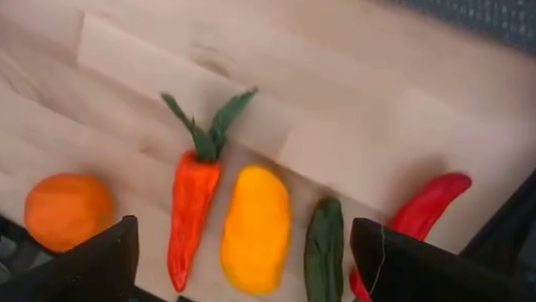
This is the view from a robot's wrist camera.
finger alignment to the small cucumber @ (324, 264): Right by 0.075 m; down by 0.110 m.
L/R of the yellow fruit @ (254, 228) w.r.t. gripper: Right.
the orange @ (68, 209) range from camera: 0.273 m.
sideways offset of the orange @ (68, 209) from fingertips: Left by 0.134 m.
the carrot @ (191, 201) horizontal side vs hand: Left.
fingertip plane to the carrot @ (191, 201): 0.149 m.
